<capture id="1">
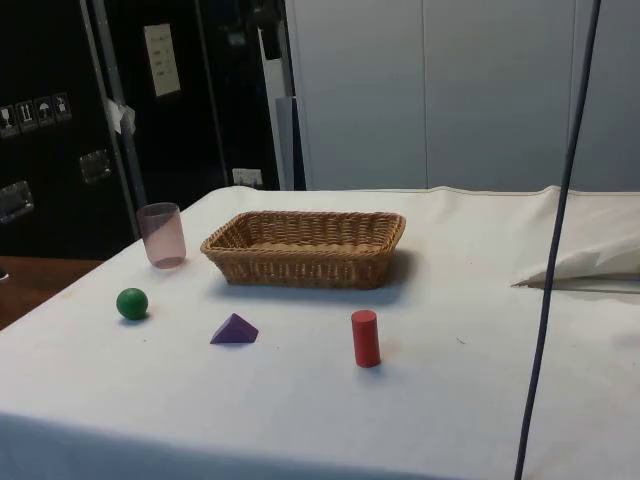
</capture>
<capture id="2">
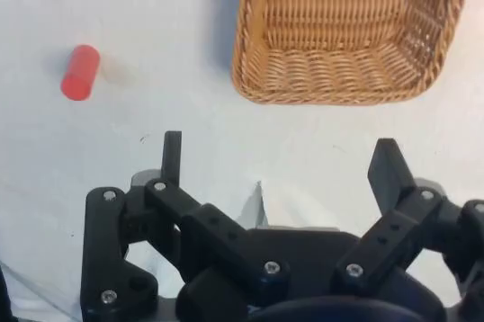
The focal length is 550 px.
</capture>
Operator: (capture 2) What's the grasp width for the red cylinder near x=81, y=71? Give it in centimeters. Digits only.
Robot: 3
